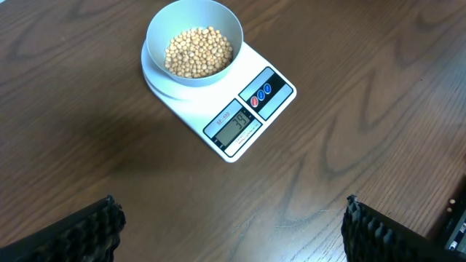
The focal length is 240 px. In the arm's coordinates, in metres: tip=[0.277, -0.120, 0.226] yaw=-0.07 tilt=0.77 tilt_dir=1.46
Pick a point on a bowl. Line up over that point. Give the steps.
Bowl: at (186, 14)
Spot straight below the gripper: (226, 209)
Error right in the picture ≈ -0.060 m
Error up in the picture ≈ 0.253 m
Picture right, in the arm's axes = (cos(yaw), sin(yaw)) = (cos(-0.07), sin(-0.07)) = (0.998, -0.070)
Picture up, in the arm's axes = (-sin(yaw), cos(yaw)) = (0.070, 0.998)
Move = error right × picture right + error up × picture up = -0.060 × (0.998, -0.070) + 0.253 × (0.070, 0.998) = (-0.042, 0.257) m
Target = tip + move = (0.277, -0.120) + (-0.042, 0.257) = (0.235, 0.137) m
Length of the move = √((-0.042)² + 0.257²) = 0.260 m
Lined up to begin with (within 0.02 m)? 0.260 ≥ 0.02, so no
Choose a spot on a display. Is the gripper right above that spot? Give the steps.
Display: at (240, 121)
Spot straight below the gripper: (226, 209)
Error right in the picture ≈ 0.018 m
Error up in the picture ≈ 0.120 m
Picture right, in the arm's axes = (cos(yaw), sin(yaw)) = (cos(-0.07), sin(-0.07)) = (0.998, -0.070)
Picture up, in the arm's axes = (-sin(yaw), cos(yaw)) = (0.070, 0.998)
Move = error right × picture right + error up × picture up = 0.018 × (0.998, -0.070) + 0.120 × (0.070, 0.998) = (0.026, 0.118) m
Target = tip + move = (0.277, -0.120) + (0.026, 0.118) = (0.303, -0.002) m
Length of the move = √(0.026² + 0.118²) = 0.121 m
Lined up (within 0.02 m)? 0.121 ≥ 0.02, so no
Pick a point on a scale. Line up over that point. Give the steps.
Scale: at (228, 110)
Spot straight below the gripper: (226, 209)
Error right in the picture ≈ 0.001 m
Error up in the picture ≈ 0.134 m
Picture right, in the arm's axes = (cos(yaw), sin(yaw)) = (cos(-0.07), sin(-0.07)) = (0.998, -0.070)
Picture up, in the arm's axes = (-sin(yaw), cos(yaw)) = (0.070, 0.998)
Move = error right × picture right + error up × picture up = 0.001 × (0.998, -0.070) + 0.134 × (0.070, 0.998) = (0.010, 0.134) m
Target = tip + move = (0.277, -0.120) + (0.010, 0.134) = (0.287, 0.014) m
Length of the move = √(0.010² + 0.134²) = 0.134 m
Lined up to begin with (within 0.02 m)? 0.134 ≥ 0.02, so no
